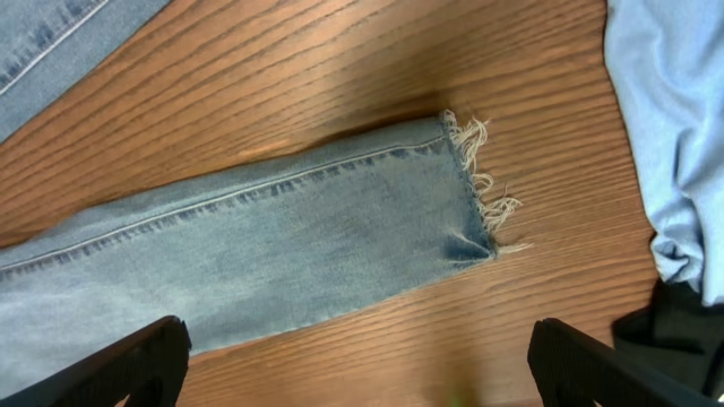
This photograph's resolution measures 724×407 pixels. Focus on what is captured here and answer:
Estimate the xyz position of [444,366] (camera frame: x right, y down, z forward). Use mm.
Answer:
(80, 155, 343)

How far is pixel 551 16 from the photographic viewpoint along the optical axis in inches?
7.92

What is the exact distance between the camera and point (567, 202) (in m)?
0.253

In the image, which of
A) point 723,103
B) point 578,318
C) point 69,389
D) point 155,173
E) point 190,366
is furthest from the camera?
point 190,366

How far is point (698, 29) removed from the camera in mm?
196

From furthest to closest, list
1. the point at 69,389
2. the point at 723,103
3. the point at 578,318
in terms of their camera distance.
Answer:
the point at 578,318 > the point at 723,103 > the point at 69,389

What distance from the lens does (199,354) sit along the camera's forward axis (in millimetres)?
368

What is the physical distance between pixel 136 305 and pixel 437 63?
0.334 metres

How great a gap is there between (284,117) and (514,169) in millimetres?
157

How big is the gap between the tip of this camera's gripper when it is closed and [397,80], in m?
0.171

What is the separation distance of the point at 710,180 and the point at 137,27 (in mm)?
360

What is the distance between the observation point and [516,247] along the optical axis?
0.274 m

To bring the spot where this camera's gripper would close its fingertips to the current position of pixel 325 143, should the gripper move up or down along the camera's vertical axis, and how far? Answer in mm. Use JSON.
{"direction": "up", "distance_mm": 75}

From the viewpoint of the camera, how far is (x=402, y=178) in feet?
0.836

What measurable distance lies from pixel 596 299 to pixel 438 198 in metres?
0.158

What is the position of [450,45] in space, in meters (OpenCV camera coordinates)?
(0.054, -0.091, 0.213)

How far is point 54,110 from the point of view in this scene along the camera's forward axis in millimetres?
254

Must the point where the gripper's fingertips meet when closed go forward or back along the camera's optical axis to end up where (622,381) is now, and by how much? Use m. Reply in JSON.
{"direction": "back", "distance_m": 0.031}

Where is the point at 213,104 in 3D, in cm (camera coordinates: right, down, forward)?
(-9.6, -6.5, 24.2)

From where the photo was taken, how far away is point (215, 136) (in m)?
0.253

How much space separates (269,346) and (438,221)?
0.207 meters

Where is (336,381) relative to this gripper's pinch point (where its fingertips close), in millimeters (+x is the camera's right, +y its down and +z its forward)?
(-22, 145, 272)

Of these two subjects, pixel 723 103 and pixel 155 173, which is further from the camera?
pixel 155 173

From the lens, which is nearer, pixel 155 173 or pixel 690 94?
pixel 690 94

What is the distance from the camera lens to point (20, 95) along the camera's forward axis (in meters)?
0.251

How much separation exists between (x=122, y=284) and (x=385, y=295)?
23.6 centimetres

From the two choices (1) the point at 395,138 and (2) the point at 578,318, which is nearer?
(1) the point at 395,138
